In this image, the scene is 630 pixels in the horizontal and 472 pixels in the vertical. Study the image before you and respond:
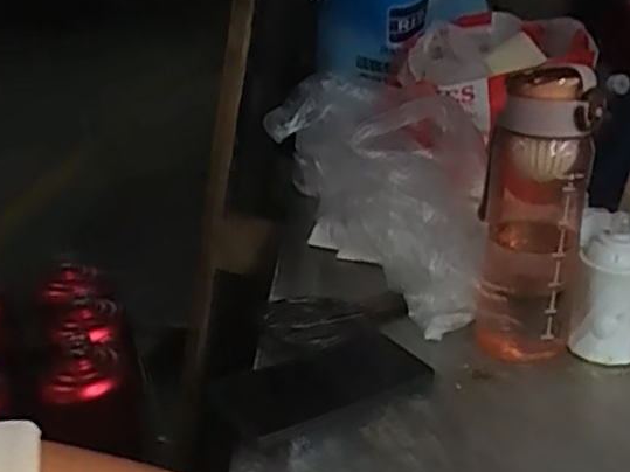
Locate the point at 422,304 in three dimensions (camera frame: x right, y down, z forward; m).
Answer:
(0.096, 0.061, 0.666)

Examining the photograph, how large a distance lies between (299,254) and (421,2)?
15.73 inches

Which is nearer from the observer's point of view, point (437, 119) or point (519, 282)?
point (519, 282)

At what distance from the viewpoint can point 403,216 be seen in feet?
2.204

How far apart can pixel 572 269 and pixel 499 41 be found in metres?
0.524

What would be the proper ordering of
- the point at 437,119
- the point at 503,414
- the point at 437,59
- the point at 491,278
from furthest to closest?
the point at 437,59
the point at 437,119
the point at 491,278
the point at 503,414

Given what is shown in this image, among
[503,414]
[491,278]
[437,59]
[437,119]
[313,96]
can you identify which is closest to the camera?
[503,414]

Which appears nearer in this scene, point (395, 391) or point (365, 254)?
point (395, 391)

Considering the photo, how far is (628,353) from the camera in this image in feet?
2.006

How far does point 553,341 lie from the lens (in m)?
0.632

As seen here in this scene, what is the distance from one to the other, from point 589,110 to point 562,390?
218mm

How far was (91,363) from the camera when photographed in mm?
661

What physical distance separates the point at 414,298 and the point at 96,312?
1.067ft

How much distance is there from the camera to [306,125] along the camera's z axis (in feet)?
2.775

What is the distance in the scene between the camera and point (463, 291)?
66.5cm

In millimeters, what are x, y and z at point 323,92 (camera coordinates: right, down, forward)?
(9, -164, 852)

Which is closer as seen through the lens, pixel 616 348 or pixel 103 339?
pixel 616 348

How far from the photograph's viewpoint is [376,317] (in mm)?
695

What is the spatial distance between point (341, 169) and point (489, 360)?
0.304 m

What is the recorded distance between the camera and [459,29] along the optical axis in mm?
987

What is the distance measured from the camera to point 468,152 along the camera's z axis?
81.4 cm

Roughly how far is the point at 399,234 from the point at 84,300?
339mm

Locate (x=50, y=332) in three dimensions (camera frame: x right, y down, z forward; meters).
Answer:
(-0.268, 0.098, 0.759)
